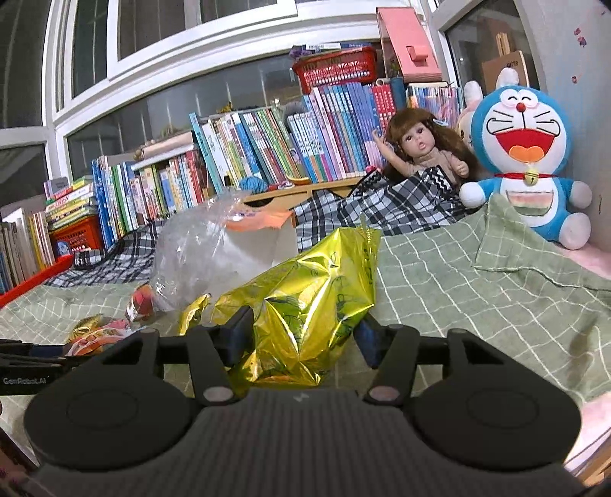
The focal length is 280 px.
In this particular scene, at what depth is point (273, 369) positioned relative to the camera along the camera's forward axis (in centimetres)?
11.3

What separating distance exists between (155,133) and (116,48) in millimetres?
385

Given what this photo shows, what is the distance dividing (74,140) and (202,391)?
1302mm

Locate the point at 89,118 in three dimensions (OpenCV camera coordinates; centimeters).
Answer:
(-80.6, -47.3, 78.2)

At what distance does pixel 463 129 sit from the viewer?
1.556 ft

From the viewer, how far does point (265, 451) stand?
3.9 cm

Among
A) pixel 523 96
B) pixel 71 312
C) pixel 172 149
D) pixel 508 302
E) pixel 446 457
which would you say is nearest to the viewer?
pixel 446 457

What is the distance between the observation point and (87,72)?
2.586 ft

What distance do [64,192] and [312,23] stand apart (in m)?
0.920

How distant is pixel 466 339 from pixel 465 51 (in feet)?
2.789

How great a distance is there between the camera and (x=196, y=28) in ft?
2.137

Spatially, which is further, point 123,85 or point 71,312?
point 123,85

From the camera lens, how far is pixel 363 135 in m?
0.636

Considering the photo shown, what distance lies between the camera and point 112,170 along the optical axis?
2.132 ft

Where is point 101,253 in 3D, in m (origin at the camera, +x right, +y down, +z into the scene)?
(-0.562, 0.028, 0.656)

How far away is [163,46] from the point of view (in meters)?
0.669

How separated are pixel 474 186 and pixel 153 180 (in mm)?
735

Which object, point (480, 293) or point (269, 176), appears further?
point (269, 176)

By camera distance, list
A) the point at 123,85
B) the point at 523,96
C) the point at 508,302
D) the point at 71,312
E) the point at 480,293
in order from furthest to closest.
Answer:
the point at 123,85
the point at 71,312
the point at 523,96
the point at 480,293
the point at 508,302

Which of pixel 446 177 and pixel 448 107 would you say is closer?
pixel 446 177

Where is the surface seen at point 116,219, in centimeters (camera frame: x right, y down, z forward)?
(-52.3, -6.6, 68.1)

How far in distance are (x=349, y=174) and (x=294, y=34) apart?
18.91 inches

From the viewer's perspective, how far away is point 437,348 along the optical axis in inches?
3.16
